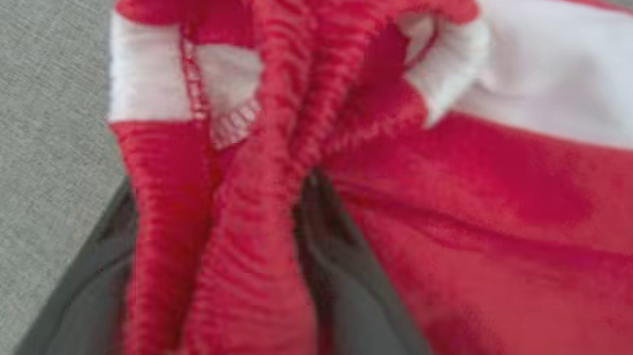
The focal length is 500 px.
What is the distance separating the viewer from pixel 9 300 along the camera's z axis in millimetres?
141

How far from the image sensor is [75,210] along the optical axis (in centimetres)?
14.0

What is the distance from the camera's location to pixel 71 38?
0.478 feet

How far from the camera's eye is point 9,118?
0.476 feet

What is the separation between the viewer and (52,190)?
142mm

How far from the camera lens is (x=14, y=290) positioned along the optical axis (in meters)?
0.14

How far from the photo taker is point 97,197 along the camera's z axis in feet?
0.46

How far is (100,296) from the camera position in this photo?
0.07m
